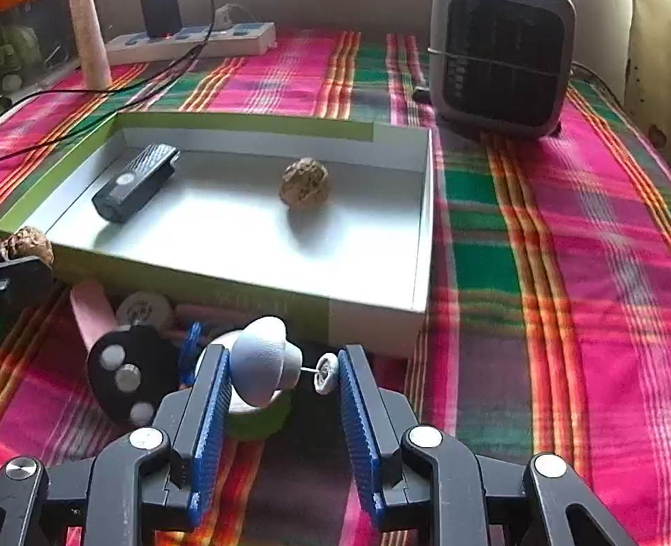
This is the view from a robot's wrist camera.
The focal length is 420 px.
Q: please estimate depth for the spot at (628, 102)
Answer in mm.
A: 566
Q: Distance from camera to the spot at (545, 10): does it exceed 100mm? Answer yes or no.
A: yes
Q: Find the distance between the spot at (595, 267) and the camera. Answer in mm.
A: 224
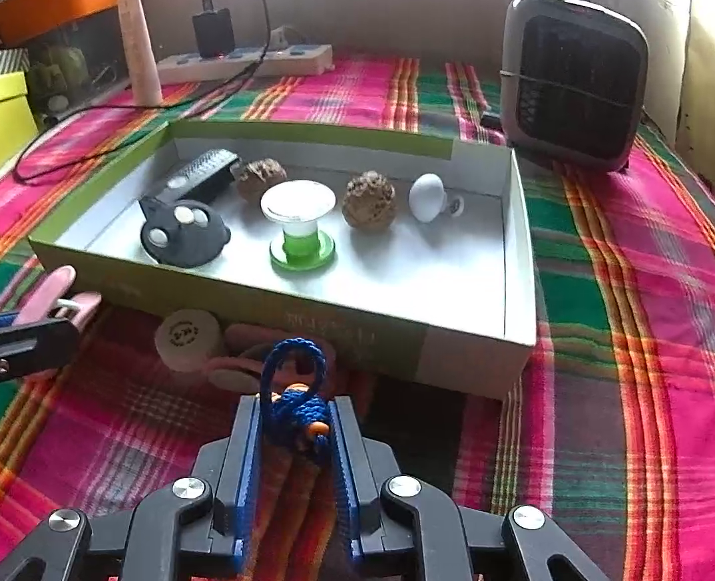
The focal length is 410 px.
Q: please estimate depth for the spot at (471, 209)
Answer in mm.
A: 235
Q: Distance from camera to the spot at (383, 396): does it exceed 90mm? Answer yes or no.
A: yes
Q: Find the distance between the spot at (172, 192) and the camera. Answer in mm.
A: 210
